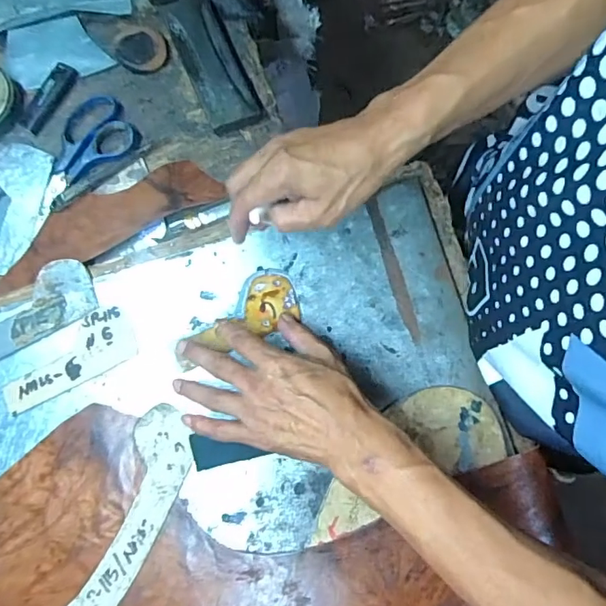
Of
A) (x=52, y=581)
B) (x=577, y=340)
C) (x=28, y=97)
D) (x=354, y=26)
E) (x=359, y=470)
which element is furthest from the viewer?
(x=354, y=26)

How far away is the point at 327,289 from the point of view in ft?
1.483

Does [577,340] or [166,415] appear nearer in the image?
[577,340]

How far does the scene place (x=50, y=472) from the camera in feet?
1.402

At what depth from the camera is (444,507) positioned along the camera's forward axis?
12.18 inches

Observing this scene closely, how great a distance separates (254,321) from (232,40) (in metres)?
0.312

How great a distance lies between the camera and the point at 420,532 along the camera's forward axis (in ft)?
1.027

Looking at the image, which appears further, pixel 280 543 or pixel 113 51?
pixel 113 51

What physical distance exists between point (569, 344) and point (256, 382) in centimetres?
21.2

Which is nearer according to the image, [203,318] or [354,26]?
[203,318]

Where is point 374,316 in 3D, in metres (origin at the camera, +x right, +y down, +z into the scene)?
(0.064, 0.013, 0.447)

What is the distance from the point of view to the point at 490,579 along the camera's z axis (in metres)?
0.283

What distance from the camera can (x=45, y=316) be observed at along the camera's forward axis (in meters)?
0.453

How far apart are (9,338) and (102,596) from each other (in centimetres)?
23.7

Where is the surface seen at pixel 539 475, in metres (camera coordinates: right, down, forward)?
(0.204, 0.149, 0.422)

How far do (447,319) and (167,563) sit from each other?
318 millimetres

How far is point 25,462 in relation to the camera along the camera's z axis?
0.430 m

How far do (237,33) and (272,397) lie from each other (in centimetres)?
40.4

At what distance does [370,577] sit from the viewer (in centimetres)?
40.7

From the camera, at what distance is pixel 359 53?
153.0 cm

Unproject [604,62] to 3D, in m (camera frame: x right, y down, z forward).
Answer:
(0.153, -0.121, 0.255)

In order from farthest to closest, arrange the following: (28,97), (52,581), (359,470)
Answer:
(28,97)
(52,581)
(359,470)

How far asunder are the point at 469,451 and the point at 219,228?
0.983 feet
